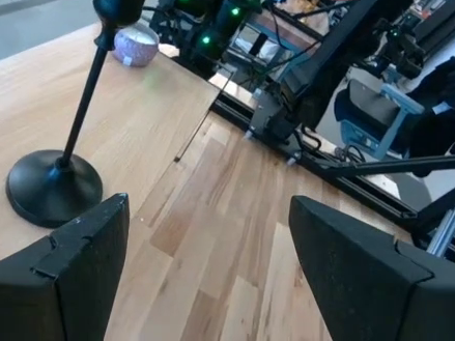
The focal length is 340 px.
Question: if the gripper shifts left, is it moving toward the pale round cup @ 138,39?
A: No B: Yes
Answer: B

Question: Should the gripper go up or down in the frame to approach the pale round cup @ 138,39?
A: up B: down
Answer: A

